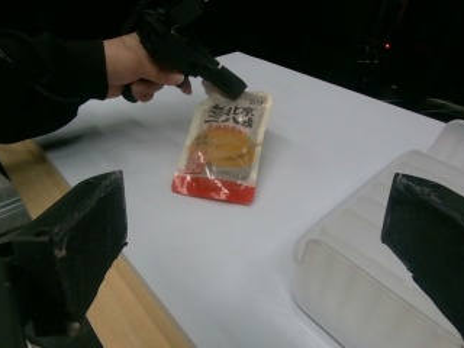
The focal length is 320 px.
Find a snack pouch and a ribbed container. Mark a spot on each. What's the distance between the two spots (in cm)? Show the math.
Snack pouch: at (215, 176), depth ≈ 35.1 cm
Ribbed container: at (357, 292), depth ≈ 17.8 cm
Difference across the image ≈ 10.6 cm
Depth difference = 35.1 - 17.8 = 17.3 cm
Distance = √(difference across the image² + depth difference²) = √(10.6² + 17.3²) = 20.3 cm
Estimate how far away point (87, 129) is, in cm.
46.0
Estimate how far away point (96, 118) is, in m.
0.489
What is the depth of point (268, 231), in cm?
30.8
